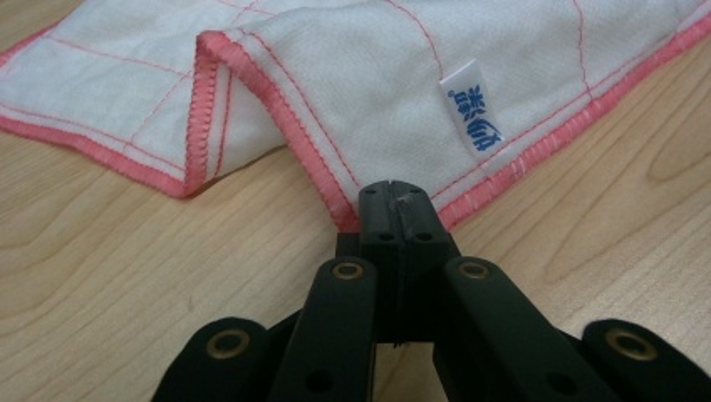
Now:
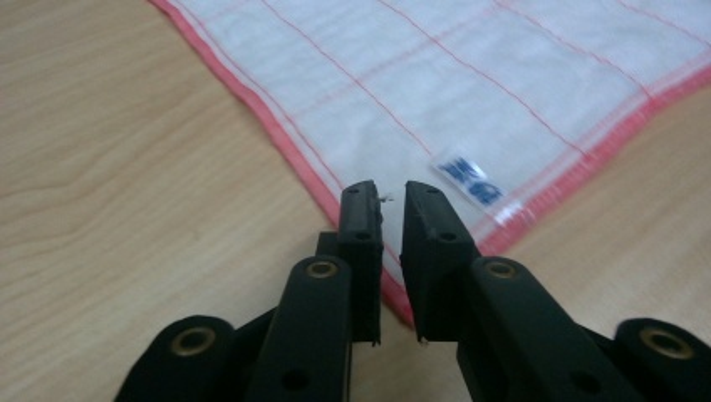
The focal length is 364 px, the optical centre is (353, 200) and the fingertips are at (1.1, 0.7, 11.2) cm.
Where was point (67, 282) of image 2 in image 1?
[32, 377]
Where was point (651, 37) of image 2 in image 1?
out of view
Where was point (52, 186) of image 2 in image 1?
[9, 246]
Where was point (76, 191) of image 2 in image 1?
[38, 252]
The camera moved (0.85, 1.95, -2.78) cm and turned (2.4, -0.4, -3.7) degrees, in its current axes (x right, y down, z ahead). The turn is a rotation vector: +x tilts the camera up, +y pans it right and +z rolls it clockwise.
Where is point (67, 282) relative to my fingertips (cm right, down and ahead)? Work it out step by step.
Match in image 1: (32, 377)
Lens distortion: small
Corrected for the turn = (32, 377) rotated by (-2.4, 0.4, 3.7) degrees = (19, 374)
Shift in y = 374 - 282 = 92 px
Pixels from centre = 374 - 200 = 174 px
Depth = (focal length * move down - pixels from centre * move ahead) / shift = (364 * 1.95 - 174 * (-2.78)) / 92 = (709.8 - (-483.72)) / 92 = 1193.52 / 92 = 13.0 cm
Right of the camera ~ -10.4 cm
Down from the camera ~ 2.9 cm
From the fingertips = (right, down, depth) - fingertips = (-10.4, 2.9, 13.0) - (1.1, 0.7, 11.2) = (-11.5, 2.2, 1.8) cm
Would closing now pinch that exact spot? no
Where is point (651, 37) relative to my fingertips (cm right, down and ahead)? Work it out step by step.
Match in image 1: out of view, so can't triangulate
Estimated depth ~ 17.1 cm
Right of the camera = (x - centre x) * depth / focal length = (651 - 353) * 17.1 / 364 = 14.0 cm
Down from the camera = (y - centre y) * depth / focal length = (37 - 200) * 17.1 / 364 = -7.7 cm
From the fingertips = (right, down, depth) - fingertips = (14.0, -7.7, 17.1) - (1.1, 0.7, 11.2) = (12.9, -8.4, 5.9) cm
Would closing now pinch that exact spot? no
